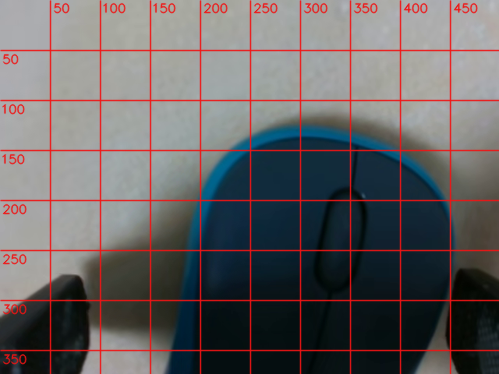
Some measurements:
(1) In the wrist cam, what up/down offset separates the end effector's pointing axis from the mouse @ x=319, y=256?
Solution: Up 2.5 cm
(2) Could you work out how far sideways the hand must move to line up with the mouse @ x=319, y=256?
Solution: Right 1.0 cm
